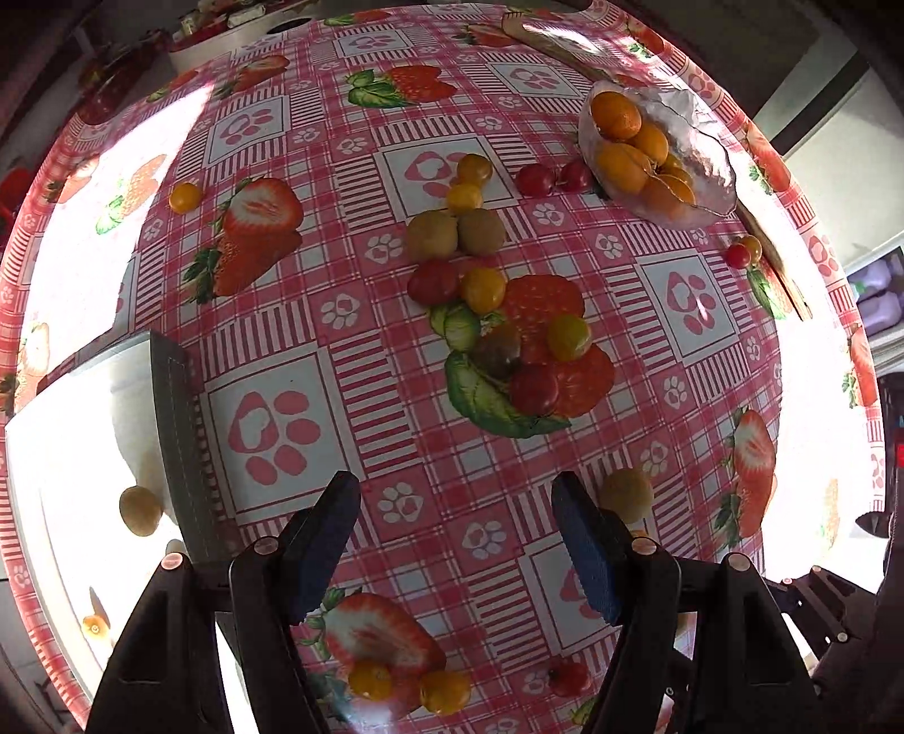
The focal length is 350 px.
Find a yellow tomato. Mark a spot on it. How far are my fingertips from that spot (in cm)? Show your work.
Where the fingertips would meet: pixel (454, 476), depth ≈ 13.1 cm
Yellow tomato: pixel (481, 289), depth ≈ 15.2 cm
Ahead = object depth - fingertip depth = 15.2 - 13.1 = 2.1 cm
Right of the fingertips ≈ 1.2 cm
Down from the fingertips ≈ -7.8 cm
Distance = √(ahead² + right² + down²) = √(2.1² + 1.2² + (-7.8)²) = 8.2 cm
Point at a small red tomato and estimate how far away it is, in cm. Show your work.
Pixel: (431, 284)
Opposite edges: (408, 283), (458, 283)
Span in pixels = 458 - 408 = 50 px
True span ≈ 2.3 cm
Distance = focal length × true span / span in pixels = 350 × 2.3 / 50 = 16.1 cm
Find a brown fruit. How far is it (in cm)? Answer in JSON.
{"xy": [481, 230], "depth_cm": 15.7}
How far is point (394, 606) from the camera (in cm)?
13.5
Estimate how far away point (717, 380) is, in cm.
17.5
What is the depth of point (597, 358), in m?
0.169
